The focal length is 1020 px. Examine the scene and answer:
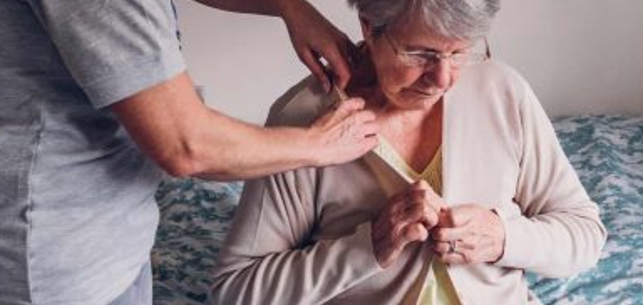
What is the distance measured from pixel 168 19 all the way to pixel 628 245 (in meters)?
1.23

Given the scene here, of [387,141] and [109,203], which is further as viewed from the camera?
[387,141]

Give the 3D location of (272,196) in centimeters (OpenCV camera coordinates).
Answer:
(-7, 7, 153)

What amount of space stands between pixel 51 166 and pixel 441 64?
583mm

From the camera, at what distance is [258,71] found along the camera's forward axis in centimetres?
269

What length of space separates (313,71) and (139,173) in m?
0.39

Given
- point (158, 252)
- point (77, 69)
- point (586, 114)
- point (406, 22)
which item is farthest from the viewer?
point (586, 114)

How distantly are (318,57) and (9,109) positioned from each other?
0.58 m

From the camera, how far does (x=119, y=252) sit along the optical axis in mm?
1263

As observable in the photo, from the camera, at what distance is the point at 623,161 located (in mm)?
2376

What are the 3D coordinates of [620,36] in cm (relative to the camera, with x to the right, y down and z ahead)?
(78, -30, 262)

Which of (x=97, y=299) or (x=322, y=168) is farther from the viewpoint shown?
(x=322, y=168)

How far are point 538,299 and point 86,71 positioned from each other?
1016 millimetres

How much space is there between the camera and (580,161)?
238 cm

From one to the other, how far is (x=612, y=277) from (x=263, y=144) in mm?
968

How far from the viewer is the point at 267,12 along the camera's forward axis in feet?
5.63

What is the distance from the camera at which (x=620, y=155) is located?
240 centimetres

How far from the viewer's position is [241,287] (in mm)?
1515

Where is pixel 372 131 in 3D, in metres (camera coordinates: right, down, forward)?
(0.07, -0.03, 1.42)

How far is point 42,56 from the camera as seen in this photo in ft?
3.78

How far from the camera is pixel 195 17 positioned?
264 centimetres

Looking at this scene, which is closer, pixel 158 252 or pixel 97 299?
pixel 97 299

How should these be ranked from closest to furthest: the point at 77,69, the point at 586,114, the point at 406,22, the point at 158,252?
the point at 77,69 < the point at 406,22 < the point at 158,252 < the point at 586,114
